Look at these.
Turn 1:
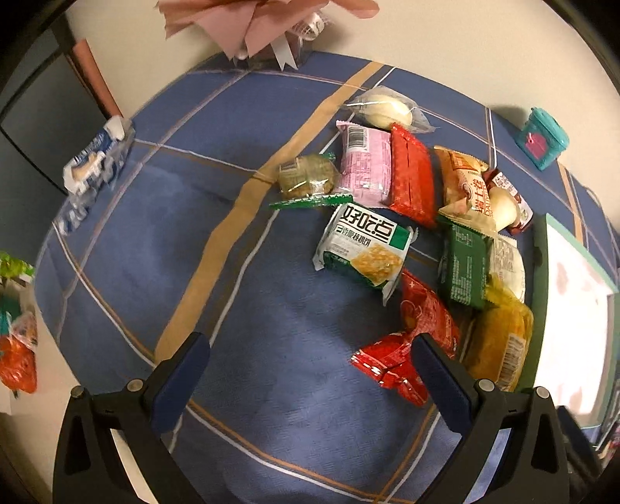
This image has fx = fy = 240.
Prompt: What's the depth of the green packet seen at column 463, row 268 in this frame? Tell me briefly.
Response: 16.4 cm.

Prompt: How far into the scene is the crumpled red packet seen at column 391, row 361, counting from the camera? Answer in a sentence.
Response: The camera is 13.6 cm from the crumpled red packet seen at column 391, row 361.

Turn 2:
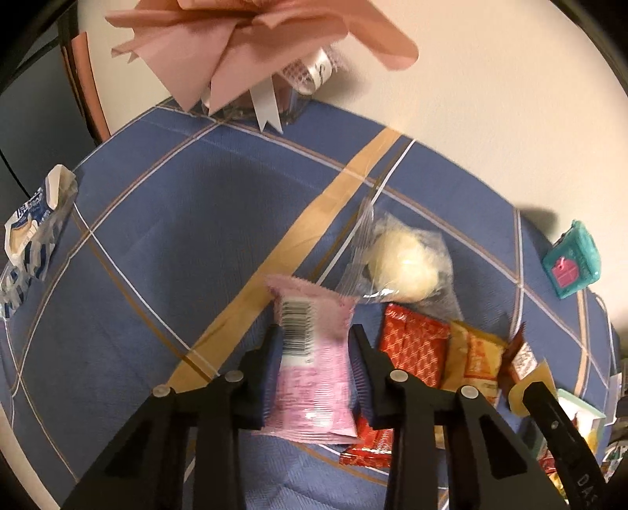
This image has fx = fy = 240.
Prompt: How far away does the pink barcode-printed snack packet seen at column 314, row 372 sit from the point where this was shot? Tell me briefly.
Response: Depth: 11.9 cm.

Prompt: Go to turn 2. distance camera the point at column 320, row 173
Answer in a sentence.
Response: Its depth is about 23.5 cm.

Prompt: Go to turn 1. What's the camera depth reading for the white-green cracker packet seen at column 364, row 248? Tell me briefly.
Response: 17.6 cm from the camera.

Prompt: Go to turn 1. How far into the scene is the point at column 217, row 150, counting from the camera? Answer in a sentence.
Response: That's 25.5 cm.

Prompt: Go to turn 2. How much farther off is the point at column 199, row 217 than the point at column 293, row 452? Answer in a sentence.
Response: The point at column 199, row 217 is 7.3 cm farther back.

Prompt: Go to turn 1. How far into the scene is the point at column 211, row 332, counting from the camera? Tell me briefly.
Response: 18.3 cm, roughly.

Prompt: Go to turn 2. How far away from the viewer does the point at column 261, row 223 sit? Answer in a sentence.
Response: The point at column 261, row 223 sits about 20.0 cm away.

